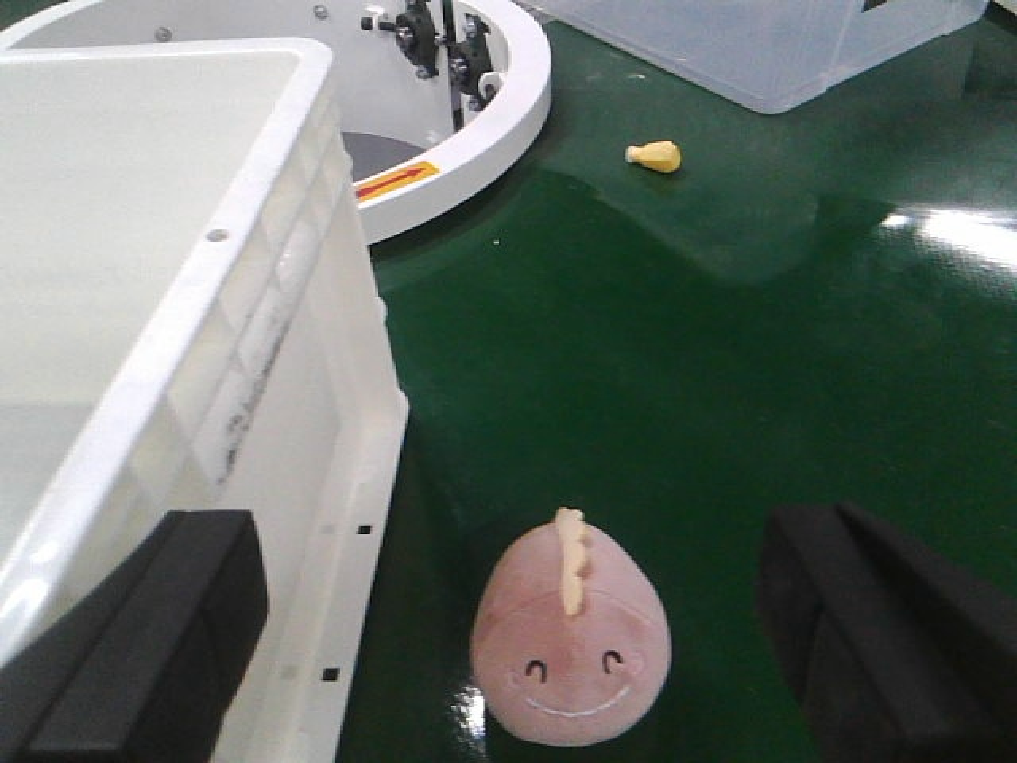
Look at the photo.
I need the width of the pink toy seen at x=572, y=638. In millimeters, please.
80 mm.

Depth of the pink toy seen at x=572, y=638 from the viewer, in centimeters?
29.9 cm.

